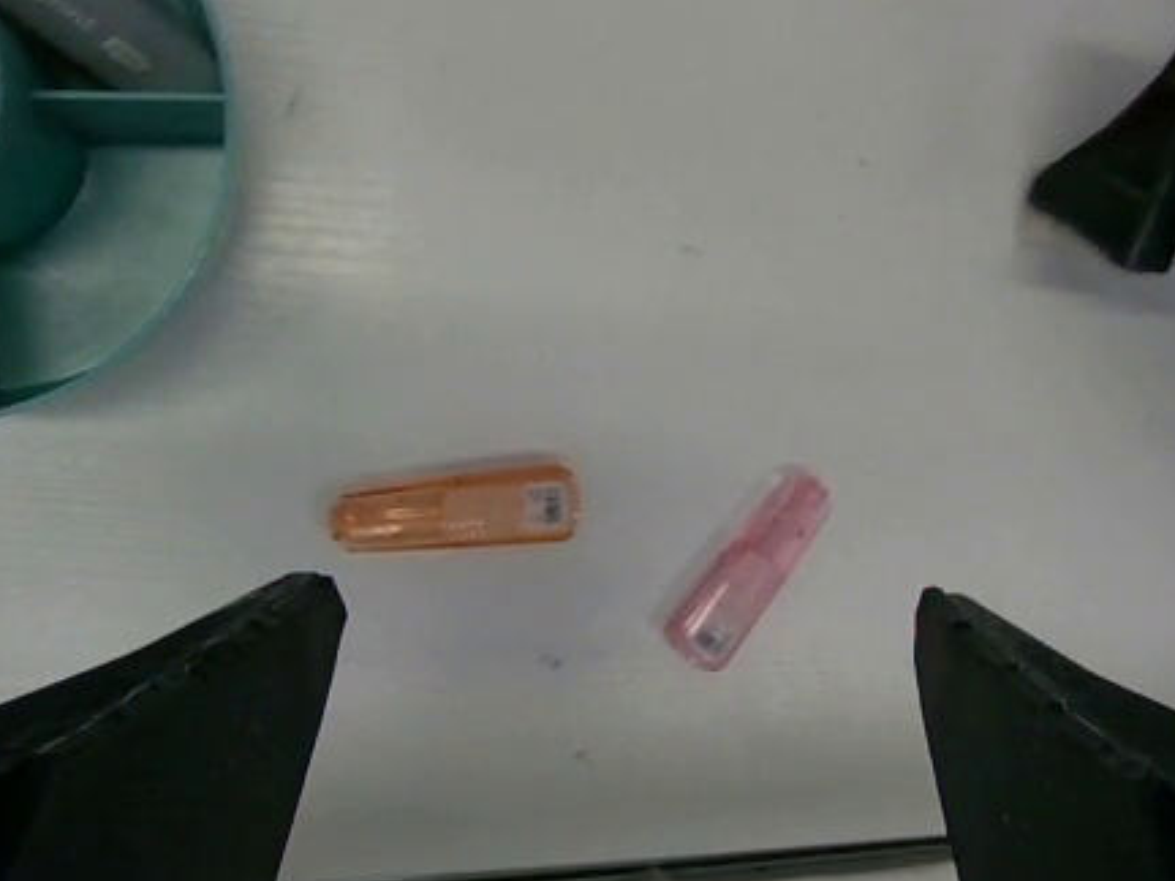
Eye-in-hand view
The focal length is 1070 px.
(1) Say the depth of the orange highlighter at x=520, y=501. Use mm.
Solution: The camera is 375mm from the orange highlighter at x=520, y=501.
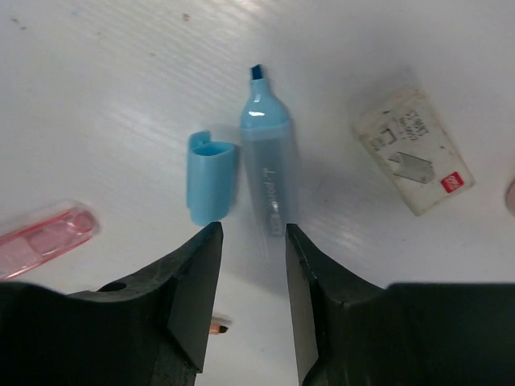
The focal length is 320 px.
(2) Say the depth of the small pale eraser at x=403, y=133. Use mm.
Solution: The camera is 136mm from the small pale eraser at x=403, y=133.
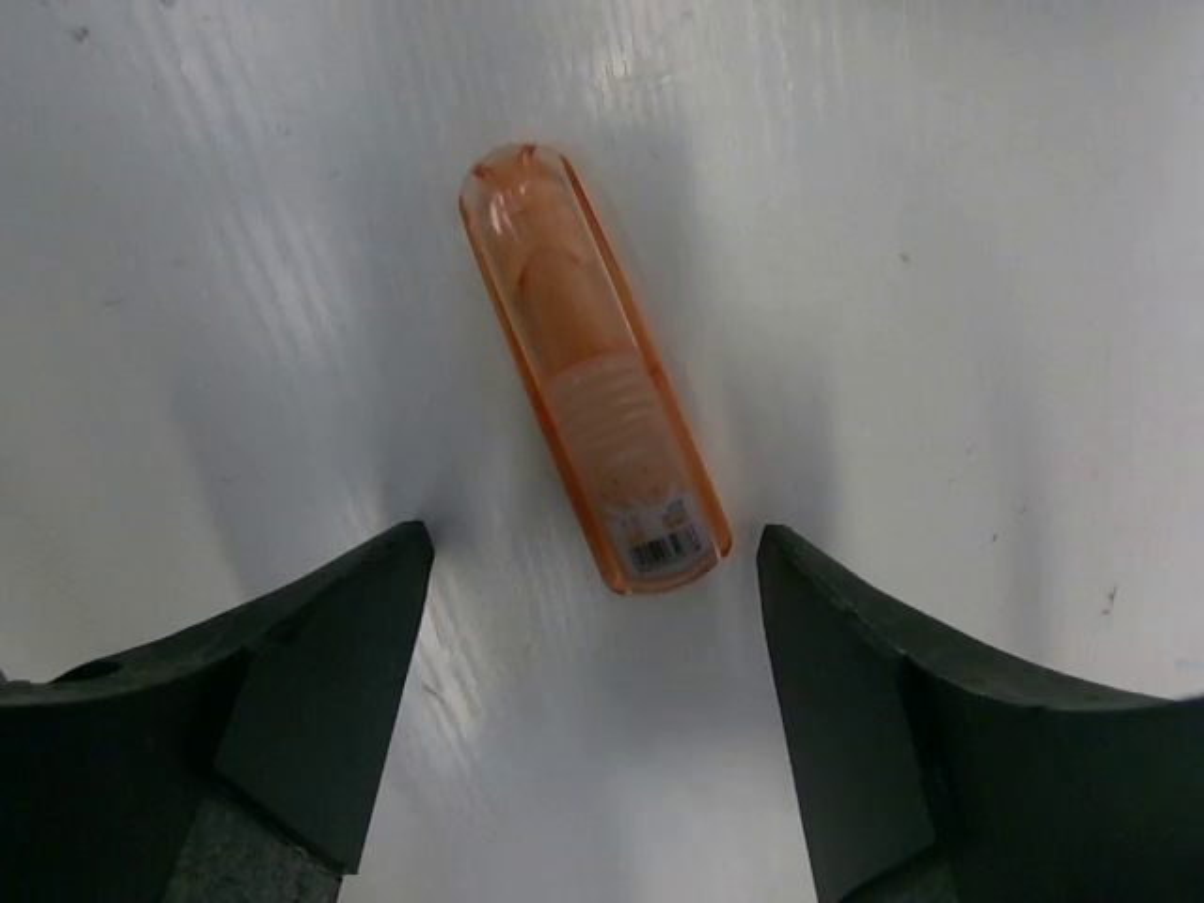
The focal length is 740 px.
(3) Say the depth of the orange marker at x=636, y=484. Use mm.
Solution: The camera is 134mm from the orange marker at x=636, y=484.
